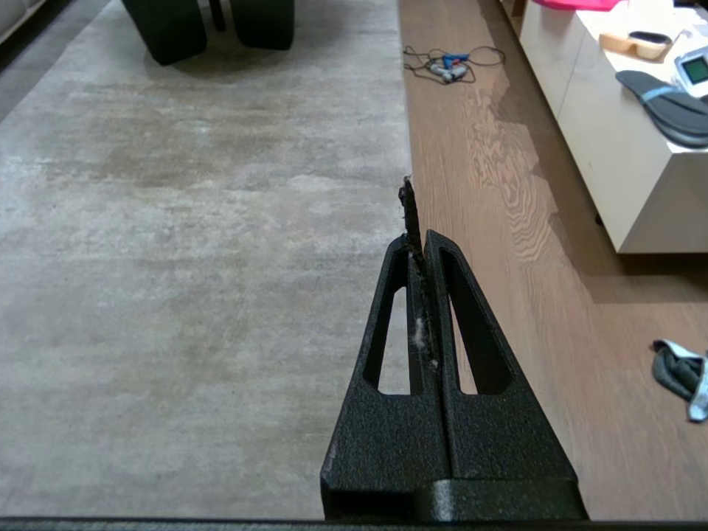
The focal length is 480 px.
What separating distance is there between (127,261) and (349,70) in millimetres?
1155

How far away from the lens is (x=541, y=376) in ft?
3.364

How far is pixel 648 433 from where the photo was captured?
3.051 ft

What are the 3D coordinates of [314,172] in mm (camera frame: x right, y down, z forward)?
(-120, -288, 1513)

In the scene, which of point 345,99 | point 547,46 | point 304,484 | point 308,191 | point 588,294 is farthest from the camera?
point 345,99

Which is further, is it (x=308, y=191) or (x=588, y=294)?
(x=308, y=191)

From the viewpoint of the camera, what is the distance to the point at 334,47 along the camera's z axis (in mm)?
2065

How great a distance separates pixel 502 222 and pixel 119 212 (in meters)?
1.096

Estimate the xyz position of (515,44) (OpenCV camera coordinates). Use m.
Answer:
(0.713, -0.968, 2.077)

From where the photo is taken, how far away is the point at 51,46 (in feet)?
6.961

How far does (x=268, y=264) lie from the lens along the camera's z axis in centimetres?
126.8

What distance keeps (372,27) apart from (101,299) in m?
1.677

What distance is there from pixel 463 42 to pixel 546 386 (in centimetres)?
164.5

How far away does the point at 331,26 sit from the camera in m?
2.194

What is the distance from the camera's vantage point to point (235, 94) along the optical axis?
1827mm

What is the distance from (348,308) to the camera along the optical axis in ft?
3.821

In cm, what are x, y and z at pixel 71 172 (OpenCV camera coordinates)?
(-87.3, -28.9, 154.2)

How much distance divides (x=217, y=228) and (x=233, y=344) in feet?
1.279

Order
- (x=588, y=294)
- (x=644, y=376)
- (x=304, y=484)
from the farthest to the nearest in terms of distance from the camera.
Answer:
(x=588, y=294)
(x=644, y=376)
(x=304, y=484)

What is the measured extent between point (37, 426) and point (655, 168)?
1369mm

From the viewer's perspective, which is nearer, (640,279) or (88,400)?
(88,400)

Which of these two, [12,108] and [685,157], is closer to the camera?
[685,157]

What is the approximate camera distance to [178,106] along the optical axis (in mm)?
1780
